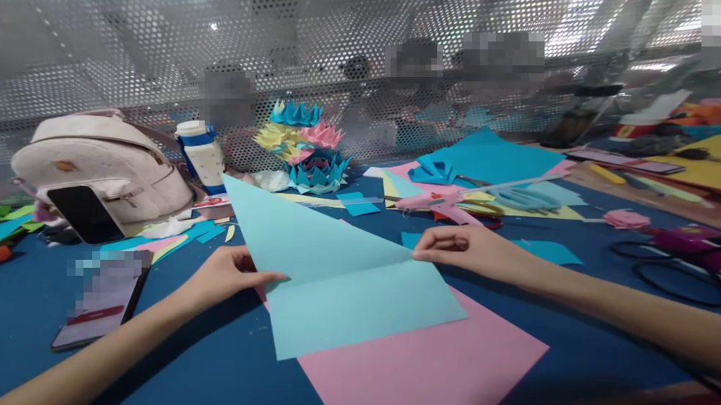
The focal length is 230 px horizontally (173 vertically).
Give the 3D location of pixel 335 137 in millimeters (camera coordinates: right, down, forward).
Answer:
(-54, -188, 493)

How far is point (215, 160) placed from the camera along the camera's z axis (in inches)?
16.48

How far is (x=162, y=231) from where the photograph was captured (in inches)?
13.36

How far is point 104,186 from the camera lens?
27.8 cm

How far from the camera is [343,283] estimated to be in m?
0.29

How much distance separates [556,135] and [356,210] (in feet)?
2.27

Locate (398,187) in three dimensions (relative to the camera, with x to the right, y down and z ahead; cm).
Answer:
(7.9, -4.7, 55.9)

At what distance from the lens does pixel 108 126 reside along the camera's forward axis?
0.892ft

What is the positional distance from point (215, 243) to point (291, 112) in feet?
1.17

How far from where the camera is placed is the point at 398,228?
42.6 centimetres

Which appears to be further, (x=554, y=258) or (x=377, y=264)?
(x=554, y=258)

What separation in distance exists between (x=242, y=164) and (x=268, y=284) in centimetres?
44.1

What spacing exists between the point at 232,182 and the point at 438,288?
30.0 cm

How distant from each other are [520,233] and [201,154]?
0.60 m

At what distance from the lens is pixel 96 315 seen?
0.20 m

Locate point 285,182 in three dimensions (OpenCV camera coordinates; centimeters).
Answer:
(-17.7, -6.4, 51.7)

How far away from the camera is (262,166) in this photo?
0.56 meters

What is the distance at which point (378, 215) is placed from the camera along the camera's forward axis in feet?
1.51

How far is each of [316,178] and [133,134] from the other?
0.36 meters
